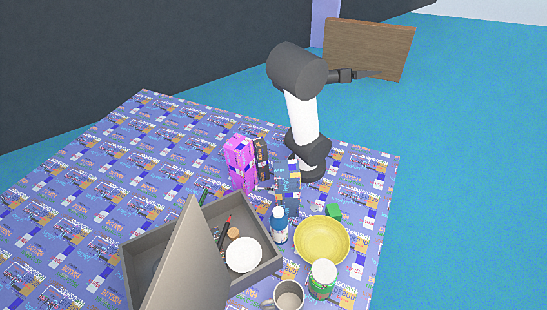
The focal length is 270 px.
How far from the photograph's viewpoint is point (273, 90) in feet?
9.468

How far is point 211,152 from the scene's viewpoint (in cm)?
110.5

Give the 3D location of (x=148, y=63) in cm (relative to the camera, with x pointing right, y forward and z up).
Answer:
(-118.2, 258.9, 86.0)

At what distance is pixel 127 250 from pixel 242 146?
0.442m

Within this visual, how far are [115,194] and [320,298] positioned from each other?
77.3 cm

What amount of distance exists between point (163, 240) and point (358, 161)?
0.727 metres

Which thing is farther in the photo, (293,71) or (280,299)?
(280,299)

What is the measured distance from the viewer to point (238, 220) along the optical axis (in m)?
0.883

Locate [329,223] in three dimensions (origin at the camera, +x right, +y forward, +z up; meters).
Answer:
(0.171, 0.834, -0.209)

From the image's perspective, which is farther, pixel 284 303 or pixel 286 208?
pixel 286 208

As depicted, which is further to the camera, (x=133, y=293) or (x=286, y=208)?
(x=286, y=208)

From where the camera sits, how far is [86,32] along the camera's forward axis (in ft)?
7.206

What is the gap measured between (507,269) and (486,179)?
0.669 metres

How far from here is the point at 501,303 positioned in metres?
1.439

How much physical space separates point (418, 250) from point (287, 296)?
1269mm

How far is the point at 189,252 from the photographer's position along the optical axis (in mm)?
381

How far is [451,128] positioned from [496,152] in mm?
367

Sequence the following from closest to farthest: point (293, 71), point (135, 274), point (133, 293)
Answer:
1. point (293, 71)
2. point (133, 293)
3. point (135, 274)

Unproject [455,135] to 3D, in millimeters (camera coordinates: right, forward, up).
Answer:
(1527, 2303, 159)

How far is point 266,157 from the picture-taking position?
91.0 cm

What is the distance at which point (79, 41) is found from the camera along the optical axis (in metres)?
2.204

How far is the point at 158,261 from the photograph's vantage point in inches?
28.43

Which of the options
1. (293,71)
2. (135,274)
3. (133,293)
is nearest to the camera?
(293,71)
